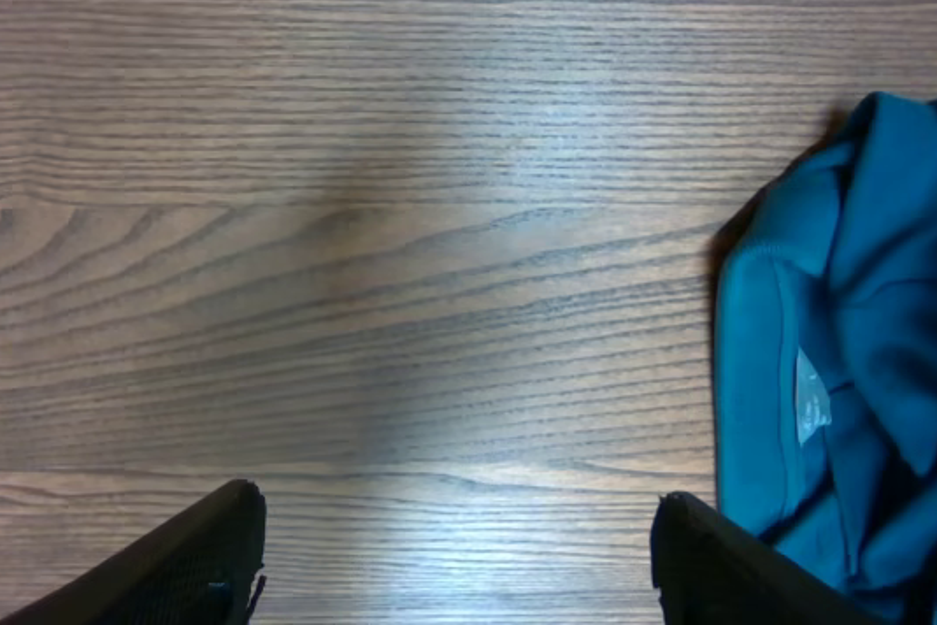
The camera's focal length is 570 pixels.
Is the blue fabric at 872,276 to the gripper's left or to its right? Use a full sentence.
In the photo, the blue fabric at 872,276 is found to the right of the gripper.
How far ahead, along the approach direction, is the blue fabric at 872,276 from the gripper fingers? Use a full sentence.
Looking down the gripper's axis, the fingertips are behind the blue fabric at 872,276 by 14.6 centimetres.
